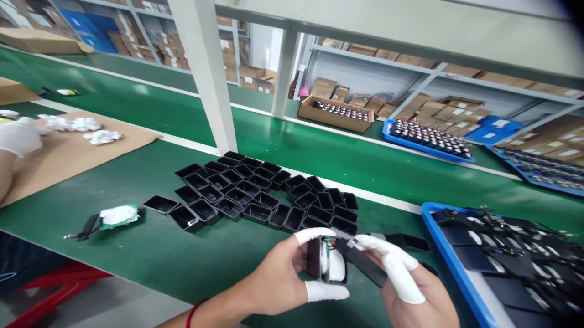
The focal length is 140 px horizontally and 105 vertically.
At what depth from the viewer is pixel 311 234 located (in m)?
0.188

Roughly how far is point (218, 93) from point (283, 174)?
10.94 inches

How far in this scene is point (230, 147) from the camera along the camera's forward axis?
16.55 inches

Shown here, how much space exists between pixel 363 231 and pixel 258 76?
3299 millimetres

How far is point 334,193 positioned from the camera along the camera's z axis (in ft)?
1.224

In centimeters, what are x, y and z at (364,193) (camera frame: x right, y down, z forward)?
(22.8, 12.6, 43.8)

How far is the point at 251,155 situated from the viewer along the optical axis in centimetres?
50.5

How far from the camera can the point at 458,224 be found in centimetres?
34.0

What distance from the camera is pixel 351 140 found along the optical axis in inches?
29.91

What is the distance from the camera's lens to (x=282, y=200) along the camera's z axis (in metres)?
0.379

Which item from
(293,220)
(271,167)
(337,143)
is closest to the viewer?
(293,220)

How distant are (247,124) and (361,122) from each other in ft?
1.938

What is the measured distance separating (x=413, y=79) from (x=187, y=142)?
364.2 cm

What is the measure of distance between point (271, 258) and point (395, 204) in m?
0.434

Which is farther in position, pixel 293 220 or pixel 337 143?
pixel 337 143

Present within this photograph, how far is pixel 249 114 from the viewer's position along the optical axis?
0.741 metres

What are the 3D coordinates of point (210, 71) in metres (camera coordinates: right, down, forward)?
(-0.133, -0.204, 0.239)

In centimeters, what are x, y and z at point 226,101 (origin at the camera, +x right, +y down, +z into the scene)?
(-13.6, -17.4, 30.6)

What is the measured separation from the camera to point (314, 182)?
1.263 feet

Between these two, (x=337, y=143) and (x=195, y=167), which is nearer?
(x=195, y=167)

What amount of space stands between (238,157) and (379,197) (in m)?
0.455

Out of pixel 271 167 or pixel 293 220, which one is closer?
pixel 293 220

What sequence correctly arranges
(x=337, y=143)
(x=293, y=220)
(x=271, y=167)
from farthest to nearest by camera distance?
(x=337, y=143), (x=271, y=167), (x=293, y=220)
